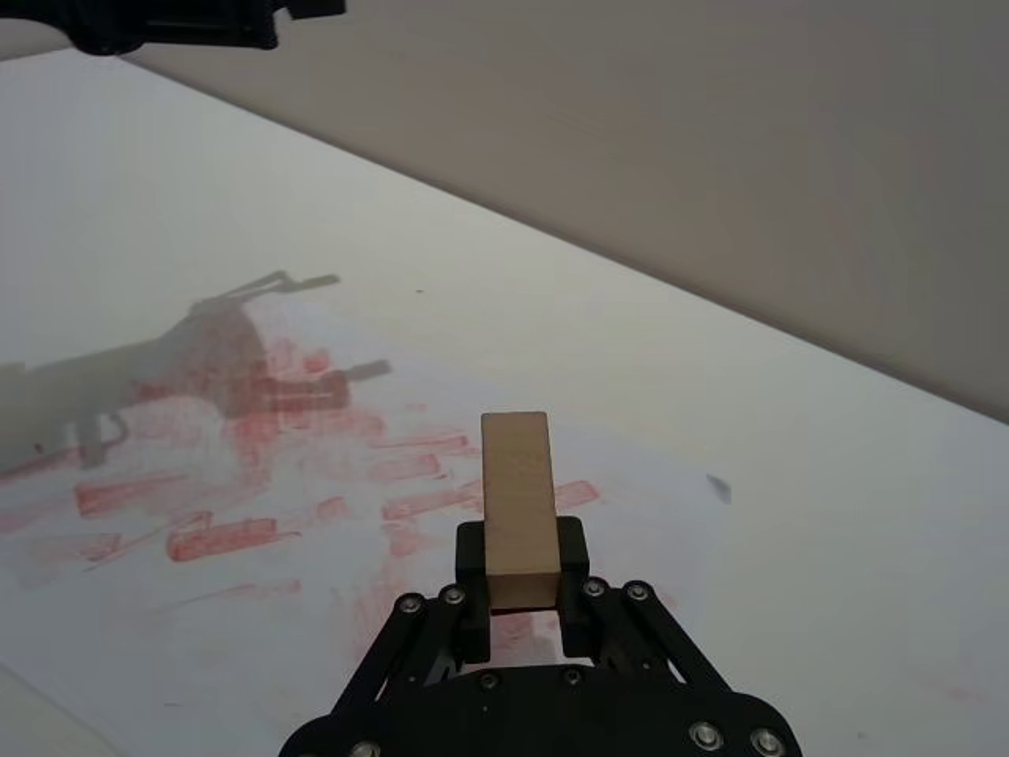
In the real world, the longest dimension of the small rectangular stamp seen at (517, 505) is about 5.2 centimetres.
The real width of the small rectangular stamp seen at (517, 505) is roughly 1.8 centimetres.
